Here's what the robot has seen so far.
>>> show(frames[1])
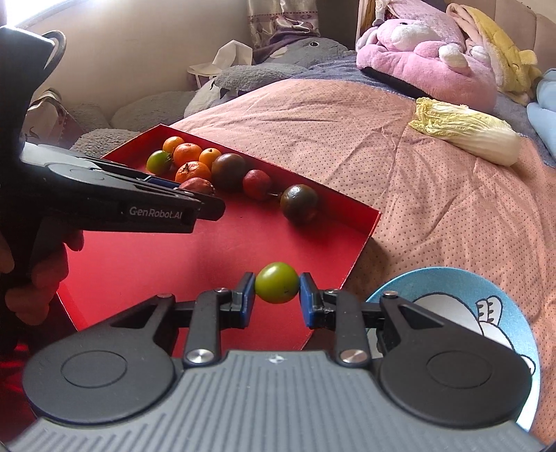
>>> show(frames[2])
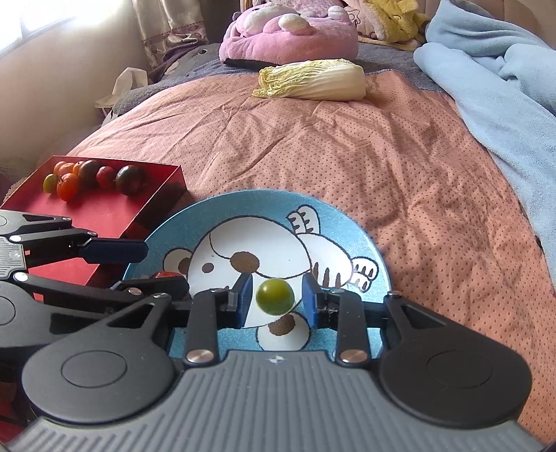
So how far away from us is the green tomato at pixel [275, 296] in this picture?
138 mm

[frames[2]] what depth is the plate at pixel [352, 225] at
208 mm

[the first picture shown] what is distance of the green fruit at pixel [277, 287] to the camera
133 mm

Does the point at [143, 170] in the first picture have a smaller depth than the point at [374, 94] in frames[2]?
yep

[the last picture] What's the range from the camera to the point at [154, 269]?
203 mm

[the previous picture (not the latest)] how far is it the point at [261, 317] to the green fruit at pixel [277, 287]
70 mm

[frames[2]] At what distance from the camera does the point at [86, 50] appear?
876 mm

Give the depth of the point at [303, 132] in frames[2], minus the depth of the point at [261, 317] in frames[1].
154 mm

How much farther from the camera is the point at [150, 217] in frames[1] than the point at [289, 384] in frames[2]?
65 mm

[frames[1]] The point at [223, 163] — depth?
268 mm

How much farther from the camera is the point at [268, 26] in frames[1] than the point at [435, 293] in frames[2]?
1049 mm

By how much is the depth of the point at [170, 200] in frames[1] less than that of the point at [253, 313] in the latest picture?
68 mm

